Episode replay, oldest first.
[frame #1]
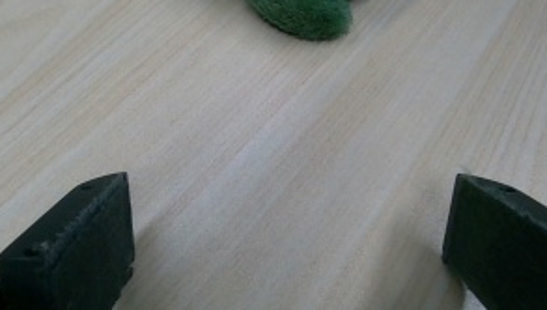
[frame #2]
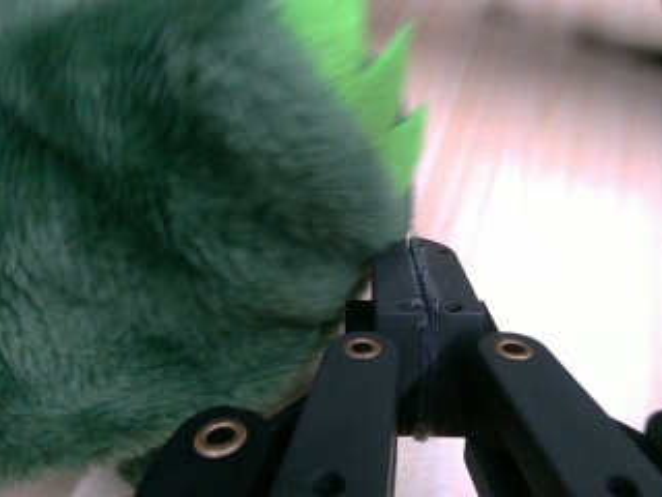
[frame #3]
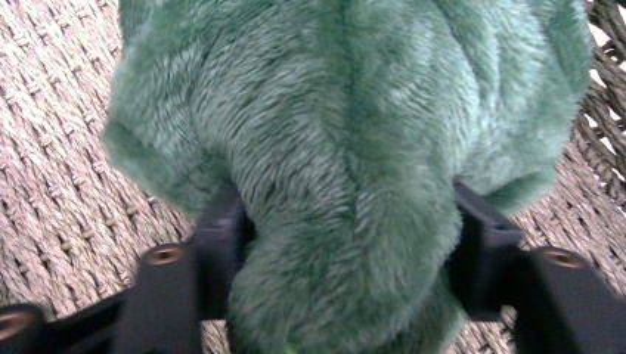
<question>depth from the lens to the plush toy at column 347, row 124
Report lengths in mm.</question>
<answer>75 mm</answer>
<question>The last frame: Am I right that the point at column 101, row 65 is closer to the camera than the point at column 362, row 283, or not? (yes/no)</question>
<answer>no</answer>
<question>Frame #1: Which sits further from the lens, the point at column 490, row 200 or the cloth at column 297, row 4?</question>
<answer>the cloth at column 297, row 4</answer>
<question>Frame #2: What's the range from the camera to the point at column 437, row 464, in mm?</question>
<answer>119 mm</answer>
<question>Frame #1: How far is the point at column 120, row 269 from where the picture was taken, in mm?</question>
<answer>81 mm</answer>
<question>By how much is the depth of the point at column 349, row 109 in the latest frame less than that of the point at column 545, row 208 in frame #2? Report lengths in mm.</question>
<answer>89 mm</answer>
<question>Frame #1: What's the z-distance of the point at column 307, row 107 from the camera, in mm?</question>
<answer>128 mm</answer>
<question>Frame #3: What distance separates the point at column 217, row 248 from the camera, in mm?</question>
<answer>73 mm</answer>
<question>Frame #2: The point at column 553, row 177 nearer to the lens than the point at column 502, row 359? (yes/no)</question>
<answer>no</answer>
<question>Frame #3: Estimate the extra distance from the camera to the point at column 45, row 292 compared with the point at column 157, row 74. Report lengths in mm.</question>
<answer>59 mm</answer>
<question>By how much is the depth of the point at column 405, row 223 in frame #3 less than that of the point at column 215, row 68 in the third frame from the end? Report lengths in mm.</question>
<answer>63 mm</answer>
